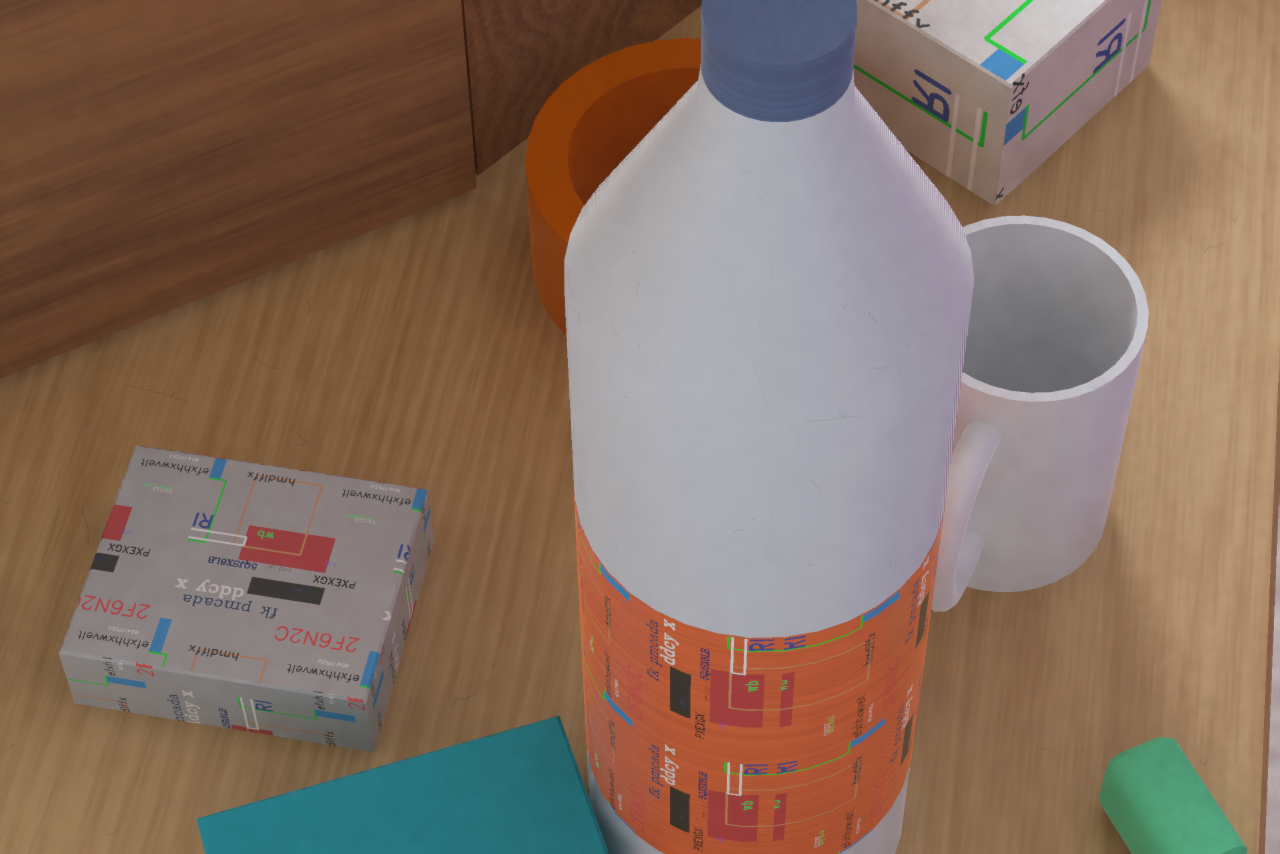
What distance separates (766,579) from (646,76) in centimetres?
31.0

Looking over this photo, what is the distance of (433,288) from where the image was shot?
2.976 ft

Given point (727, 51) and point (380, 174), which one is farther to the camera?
point (380, 174)

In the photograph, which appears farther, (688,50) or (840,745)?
(688,50)

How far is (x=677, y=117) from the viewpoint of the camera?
573 millimetres

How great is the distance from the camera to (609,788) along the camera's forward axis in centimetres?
74.1

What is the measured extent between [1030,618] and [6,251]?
322 mm

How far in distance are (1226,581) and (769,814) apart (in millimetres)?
197

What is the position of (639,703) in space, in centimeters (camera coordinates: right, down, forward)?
(0.0, 6.7, 68.8)

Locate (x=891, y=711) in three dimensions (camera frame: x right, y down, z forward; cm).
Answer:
(6.2, 7.0, 69.9)

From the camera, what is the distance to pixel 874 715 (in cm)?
69.2

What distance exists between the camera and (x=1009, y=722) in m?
0.81

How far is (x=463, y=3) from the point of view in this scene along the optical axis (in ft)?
2.86

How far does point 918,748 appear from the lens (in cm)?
80.4

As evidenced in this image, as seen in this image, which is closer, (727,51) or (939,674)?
(727,51)

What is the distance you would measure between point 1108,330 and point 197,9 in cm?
27.6

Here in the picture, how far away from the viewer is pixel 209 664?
790 millimetres
